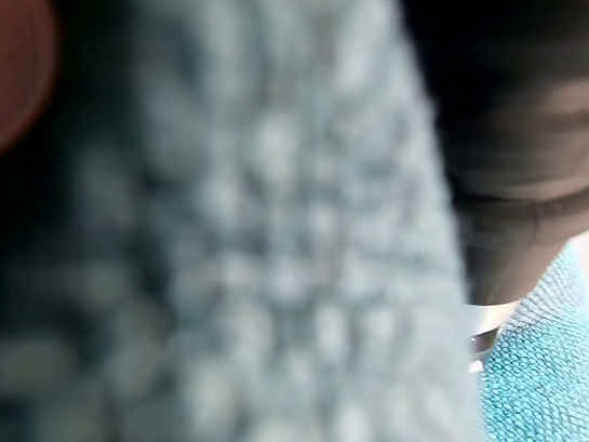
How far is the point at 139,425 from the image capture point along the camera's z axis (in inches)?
1.07

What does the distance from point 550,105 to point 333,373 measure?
6.7 centimetres

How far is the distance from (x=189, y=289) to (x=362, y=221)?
0.94 inches

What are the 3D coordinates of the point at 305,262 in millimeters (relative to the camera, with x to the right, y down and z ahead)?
(1, 5, 38)

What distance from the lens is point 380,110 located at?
1.81 inches

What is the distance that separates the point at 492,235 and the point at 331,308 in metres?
0.061

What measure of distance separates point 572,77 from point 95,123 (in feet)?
0.298

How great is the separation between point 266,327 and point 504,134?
0.209 ft

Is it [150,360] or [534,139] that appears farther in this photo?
[534,139]

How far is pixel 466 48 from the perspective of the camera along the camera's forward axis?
66 millimetres

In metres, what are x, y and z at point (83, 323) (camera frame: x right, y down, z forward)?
(-0.020, 0.010, 0.032)

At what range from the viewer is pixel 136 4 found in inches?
1.35

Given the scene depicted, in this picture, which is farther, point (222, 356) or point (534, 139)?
point (534, 139)

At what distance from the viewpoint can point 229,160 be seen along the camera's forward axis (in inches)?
1.68

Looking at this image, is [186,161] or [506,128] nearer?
[186,161]

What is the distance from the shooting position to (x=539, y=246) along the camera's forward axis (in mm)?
80

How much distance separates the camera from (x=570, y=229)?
77mm

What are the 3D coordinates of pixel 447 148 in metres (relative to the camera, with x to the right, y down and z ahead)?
(0.032, -0.015, 0.074)

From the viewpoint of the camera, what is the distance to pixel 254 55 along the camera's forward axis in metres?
0.049

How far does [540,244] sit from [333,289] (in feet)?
0.223

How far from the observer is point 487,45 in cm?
6.6
